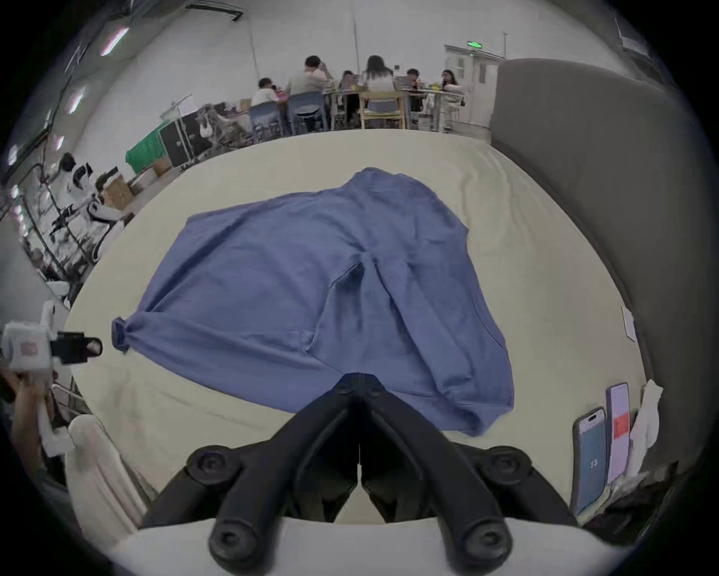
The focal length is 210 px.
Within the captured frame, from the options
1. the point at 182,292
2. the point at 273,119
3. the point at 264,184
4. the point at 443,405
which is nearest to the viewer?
the point at 443,405

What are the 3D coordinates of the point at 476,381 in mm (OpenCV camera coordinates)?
(134, 107, 206)

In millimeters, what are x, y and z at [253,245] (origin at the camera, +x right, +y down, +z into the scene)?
(-203, -83, 372)

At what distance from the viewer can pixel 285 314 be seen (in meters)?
0.288

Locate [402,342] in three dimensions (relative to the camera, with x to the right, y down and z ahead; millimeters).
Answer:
(52, 66, 251)

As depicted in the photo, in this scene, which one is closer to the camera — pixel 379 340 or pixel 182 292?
pixel 379 340

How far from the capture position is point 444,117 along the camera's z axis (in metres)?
2.106

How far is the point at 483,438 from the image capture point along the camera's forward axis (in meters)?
0.168

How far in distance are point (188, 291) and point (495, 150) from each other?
4.151ft

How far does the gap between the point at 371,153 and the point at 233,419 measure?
806mm

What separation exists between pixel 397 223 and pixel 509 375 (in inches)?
12.08

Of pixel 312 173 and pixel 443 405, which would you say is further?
pixel 312 173

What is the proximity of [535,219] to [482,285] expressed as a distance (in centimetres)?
31.8

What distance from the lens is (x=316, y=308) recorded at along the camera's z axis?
0.284 meters

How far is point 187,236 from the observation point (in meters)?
0.433

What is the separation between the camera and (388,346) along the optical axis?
25.1 cm

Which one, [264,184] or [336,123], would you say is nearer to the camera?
[264,184]

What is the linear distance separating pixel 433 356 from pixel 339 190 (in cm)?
41.6

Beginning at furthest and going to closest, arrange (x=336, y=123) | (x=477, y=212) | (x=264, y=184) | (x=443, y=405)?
(x=336, y=123) → (x=264, y=184) → (x=477, y=212) → (x=443, y=405)

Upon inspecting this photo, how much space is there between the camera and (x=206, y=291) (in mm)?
317

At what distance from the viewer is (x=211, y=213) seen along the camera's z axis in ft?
1.602

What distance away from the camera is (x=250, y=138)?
3.309 meters

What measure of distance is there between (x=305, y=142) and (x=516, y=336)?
3.627ft
